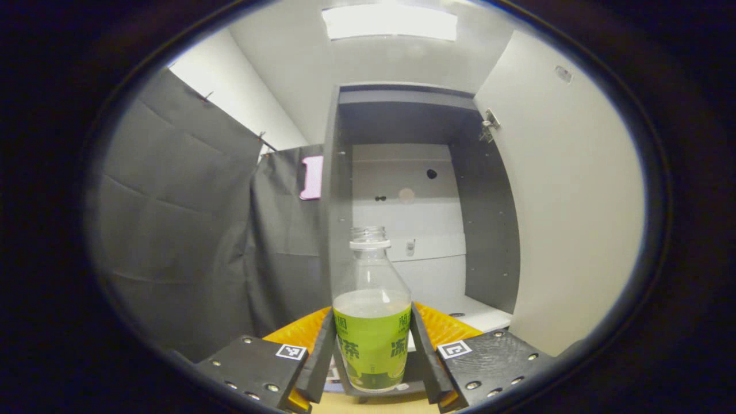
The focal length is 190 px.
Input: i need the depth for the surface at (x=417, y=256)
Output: around 22.0 in
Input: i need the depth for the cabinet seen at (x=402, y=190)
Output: around 24.6 in
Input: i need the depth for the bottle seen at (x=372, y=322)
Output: around 4.0 in
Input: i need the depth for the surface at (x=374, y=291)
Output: around 4.6 in
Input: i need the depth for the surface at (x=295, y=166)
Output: around 45.1 in
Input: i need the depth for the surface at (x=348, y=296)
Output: around 4.6 in
